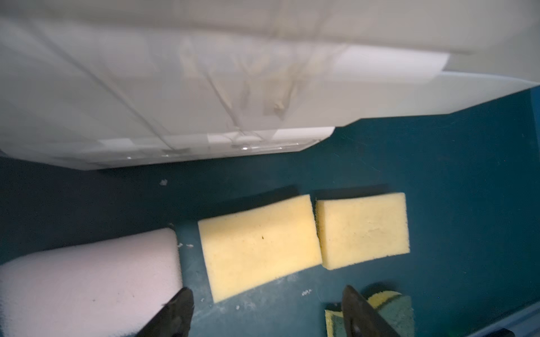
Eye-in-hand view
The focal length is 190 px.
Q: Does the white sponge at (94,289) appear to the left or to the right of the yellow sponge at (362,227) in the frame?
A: left
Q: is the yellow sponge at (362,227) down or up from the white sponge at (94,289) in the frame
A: up
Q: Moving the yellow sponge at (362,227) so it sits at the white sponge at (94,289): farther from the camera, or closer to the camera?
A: closer
